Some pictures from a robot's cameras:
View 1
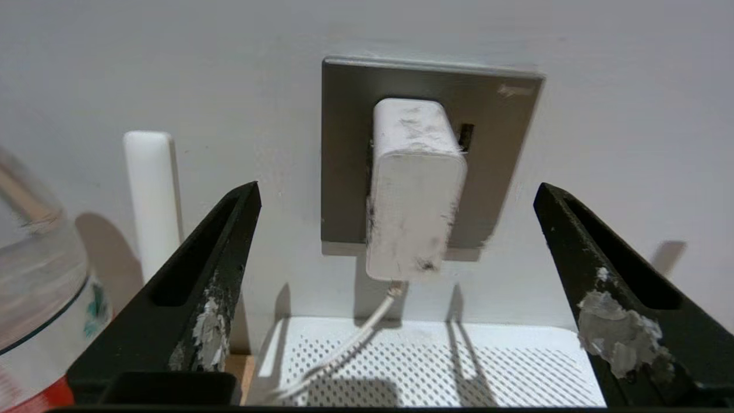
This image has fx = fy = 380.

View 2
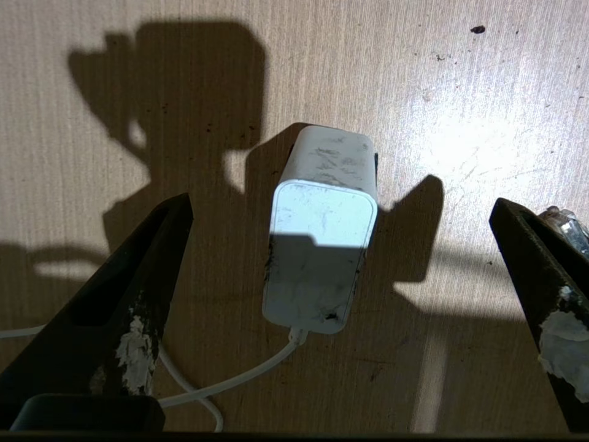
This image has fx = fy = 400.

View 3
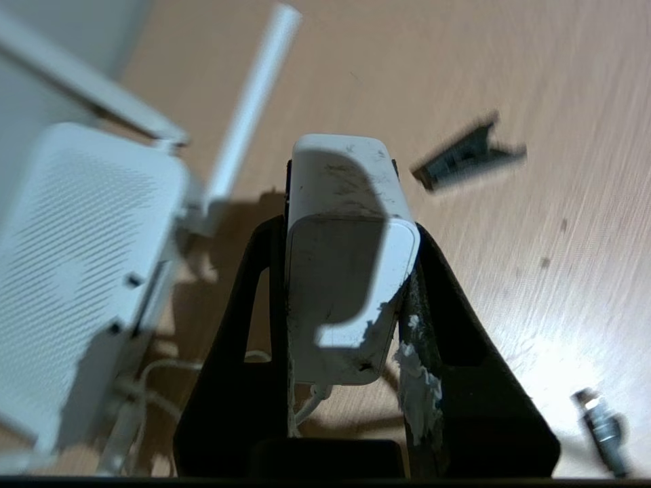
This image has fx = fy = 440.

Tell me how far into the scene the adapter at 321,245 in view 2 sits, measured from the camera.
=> It's about 10.9 cm away.
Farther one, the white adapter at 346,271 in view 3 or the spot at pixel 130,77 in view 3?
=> The farther one is the spot at pixel 130,77 in view 3.
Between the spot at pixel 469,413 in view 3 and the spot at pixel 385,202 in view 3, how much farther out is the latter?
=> 2.7 cm more distance.
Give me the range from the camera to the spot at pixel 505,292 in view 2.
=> It's roughly 17.0 cm from the lens.
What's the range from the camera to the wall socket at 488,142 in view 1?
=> 17.1 cm or so.
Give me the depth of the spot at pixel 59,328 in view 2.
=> I'd say 7.4 cm.
